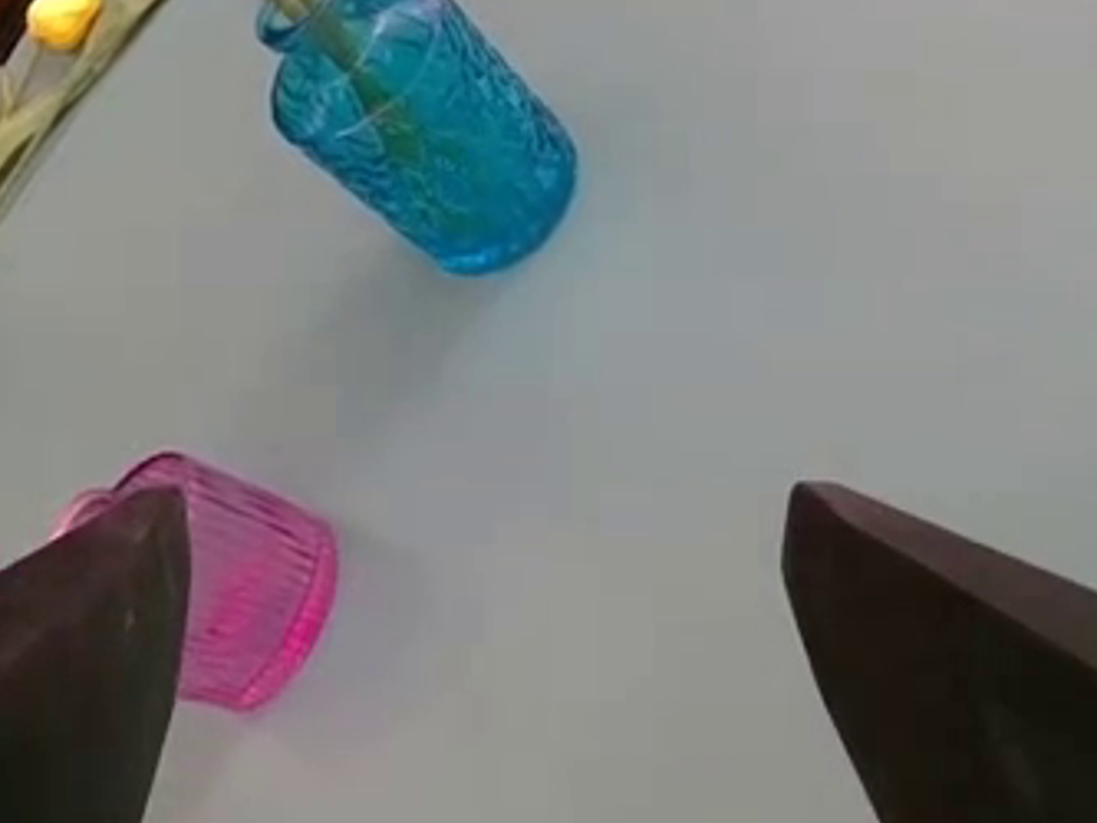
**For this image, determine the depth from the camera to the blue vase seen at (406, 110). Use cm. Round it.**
roughly 31 cm

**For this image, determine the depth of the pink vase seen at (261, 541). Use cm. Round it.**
roughly 32 cm

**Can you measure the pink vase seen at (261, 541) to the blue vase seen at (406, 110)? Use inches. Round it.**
roughly 5 in

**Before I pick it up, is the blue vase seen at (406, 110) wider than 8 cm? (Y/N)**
N

